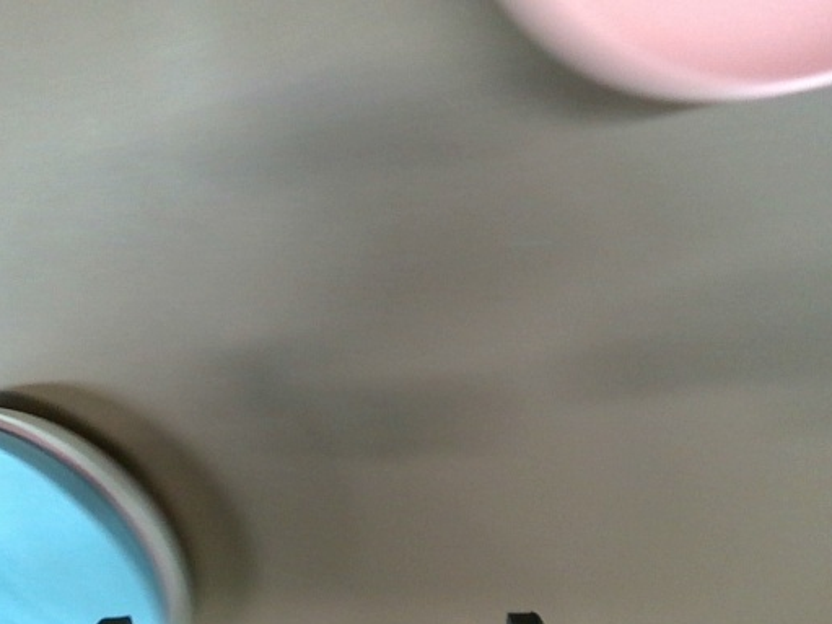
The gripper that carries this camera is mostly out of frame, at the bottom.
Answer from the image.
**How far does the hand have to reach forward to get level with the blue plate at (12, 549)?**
20.0 centimetres

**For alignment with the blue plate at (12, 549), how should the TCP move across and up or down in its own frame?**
left by 19.5 centimetres; down by 5.5 centimetres

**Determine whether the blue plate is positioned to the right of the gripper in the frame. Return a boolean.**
false

